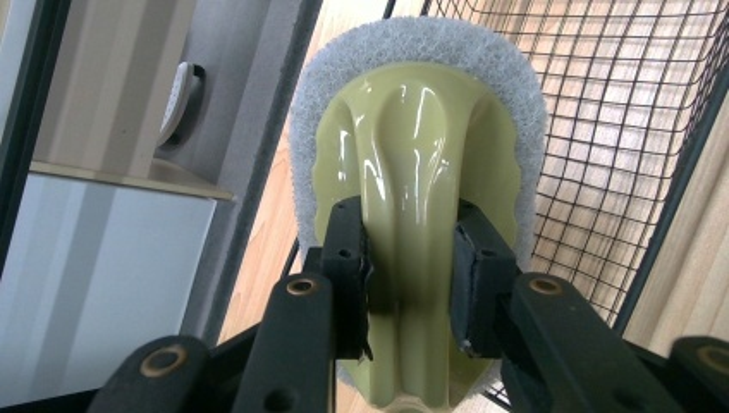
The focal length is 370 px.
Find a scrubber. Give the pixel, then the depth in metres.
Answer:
(422, 164), 0.085 metres

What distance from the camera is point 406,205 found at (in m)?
0.086

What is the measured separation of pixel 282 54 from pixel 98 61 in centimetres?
60.2

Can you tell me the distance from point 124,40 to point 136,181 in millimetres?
415

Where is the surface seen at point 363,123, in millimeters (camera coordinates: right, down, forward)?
(0, -19, 87)

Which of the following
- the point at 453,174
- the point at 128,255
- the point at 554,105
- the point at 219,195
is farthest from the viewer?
the point at 219,195

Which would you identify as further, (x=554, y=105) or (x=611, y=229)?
(x=554, y=105)

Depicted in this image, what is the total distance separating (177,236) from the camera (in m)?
1.316

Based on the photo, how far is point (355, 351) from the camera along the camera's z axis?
0.080 metres

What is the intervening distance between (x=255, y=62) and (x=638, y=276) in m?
1.599

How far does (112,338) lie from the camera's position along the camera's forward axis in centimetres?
123.2

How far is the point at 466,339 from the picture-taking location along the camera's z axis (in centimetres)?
8.1

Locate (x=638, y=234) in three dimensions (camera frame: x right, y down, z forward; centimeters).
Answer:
(15.5, 1.6, 20.9)

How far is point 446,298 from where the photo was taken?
0.290 ft

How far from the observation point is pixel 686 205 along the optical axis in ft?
0.654

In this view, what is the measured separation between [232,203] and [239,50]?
2.198ft

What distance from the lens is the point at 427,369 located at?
90 millimetres

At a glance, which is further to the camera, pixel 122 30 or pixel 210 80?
pixel 210 80
